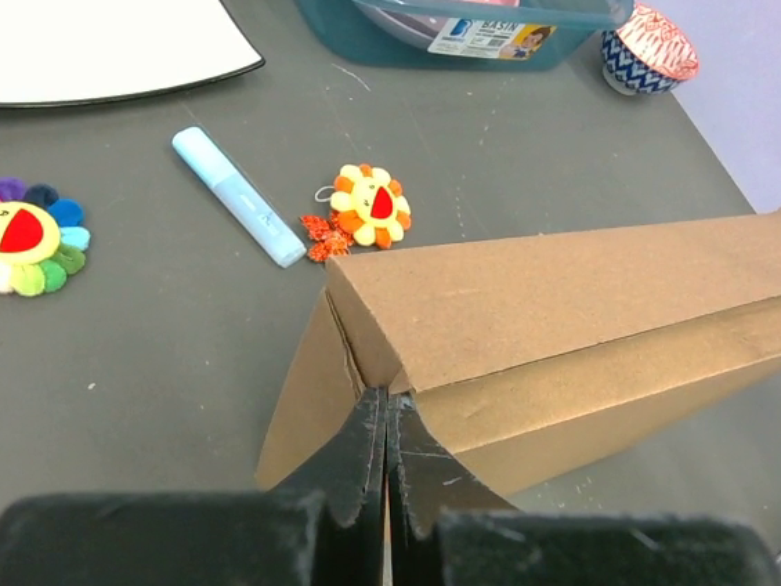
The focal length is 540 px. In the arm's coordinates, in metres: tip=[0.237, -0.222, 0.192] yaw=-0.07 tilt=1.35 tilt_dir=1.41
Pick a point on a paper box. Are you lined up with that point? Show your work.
Paper box: pixel (543, 351)
Where the gripper would land if lowered vertically: (386, 402)
Error right in the picture ≈ 0.042 m
Error up in the picture ≈ 0.014 m
Picture right, in the arm's axes = (cos(yaw), sin(yaw)) = (cos(-0.07), sin(-0.07)) = (0.998, -0.070)
Picture up, in the arm's axes = (-sin(yaw), cos(yaw)) = (0.070, 0.998)
Move = error right × picture right + error up × picture up = 0.042 × (0.998, -0.070) + 0.014 × (0.070, 0.998) = (0.043, 0.011) m
New position = tip + move = (0.237, -0.222) + (0.043, 0.011) = (0.280, -0.211) m
Distance to move = √(0.043² + 0.011²) = 0.044 m
Lined up (within 0.02 m)? 0.044 ≥ 0.02, so no
